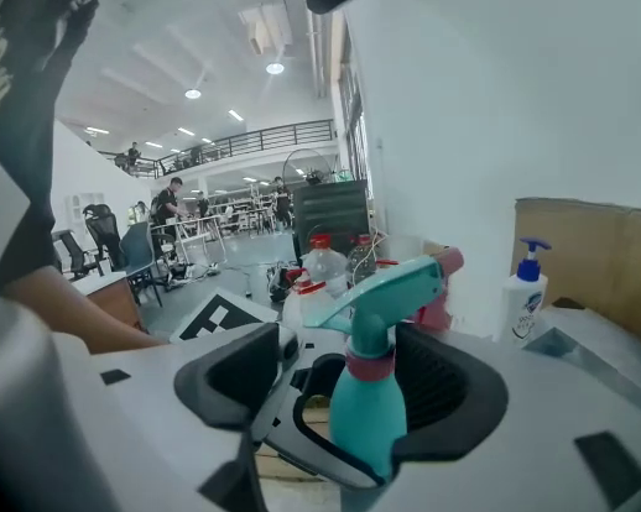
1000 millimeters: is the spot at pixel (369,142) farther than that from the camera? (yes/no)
Yes
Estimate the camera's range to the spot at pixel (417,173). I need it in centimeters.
93.5 centimeters
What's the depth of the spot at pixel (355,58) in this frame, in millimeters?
1495 millimeters
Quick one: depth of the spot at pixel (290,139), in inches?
222.8 inches
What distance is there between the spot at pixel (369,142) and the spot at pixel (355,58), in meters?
1.149 meters
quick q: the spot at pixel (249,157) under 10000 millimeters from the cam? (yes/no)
Yes
